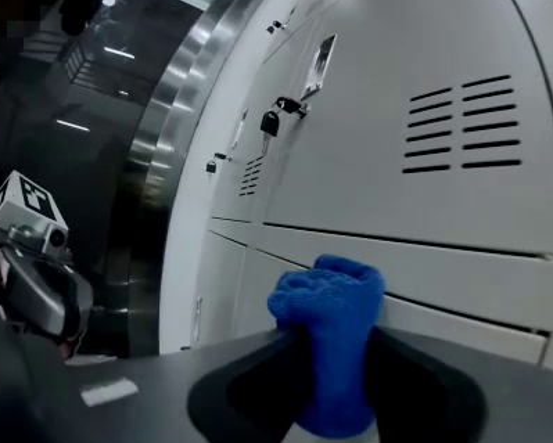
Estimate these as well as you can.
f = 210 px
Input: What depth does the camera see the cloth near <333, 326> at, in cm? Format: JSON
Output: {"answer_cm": 8.6}
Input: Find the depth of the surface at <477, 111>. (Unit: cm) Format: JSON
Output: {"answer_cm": 7.6}
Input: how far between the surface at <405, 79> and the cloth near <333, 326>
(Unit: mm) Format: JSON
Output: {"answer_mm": 182}
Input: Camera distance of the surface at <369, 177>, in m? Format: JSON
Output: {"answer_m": 0.137}
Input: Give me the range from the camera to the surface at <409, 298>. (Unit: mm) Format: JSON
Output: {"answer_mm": 93}
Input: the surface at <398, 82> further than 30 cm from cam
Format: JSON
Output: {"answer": false}
